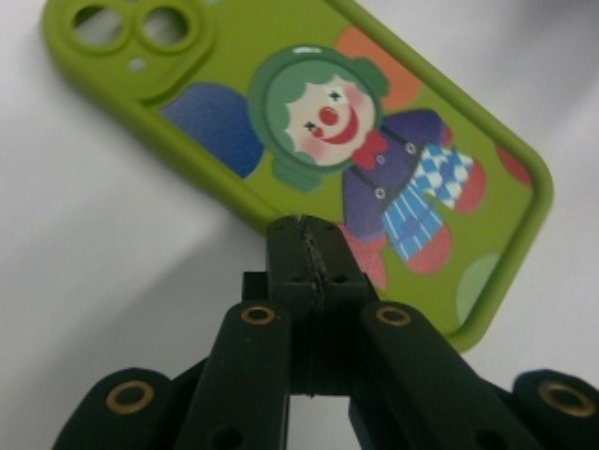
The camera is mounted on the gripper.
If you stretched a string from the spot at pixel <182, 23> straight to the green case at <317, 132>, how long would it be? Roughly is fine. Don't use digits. five centimetres
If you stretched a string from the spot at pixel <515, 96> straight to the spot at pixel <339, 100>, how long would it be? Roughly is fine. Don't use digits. seven centimetres
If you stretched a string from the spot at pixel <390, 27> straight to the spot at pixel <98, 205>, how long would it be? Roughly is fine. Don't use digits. eleven centimetres
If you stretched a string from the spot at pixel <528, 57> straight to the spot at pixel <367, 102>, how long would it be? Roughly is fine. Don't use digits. eight centimetres
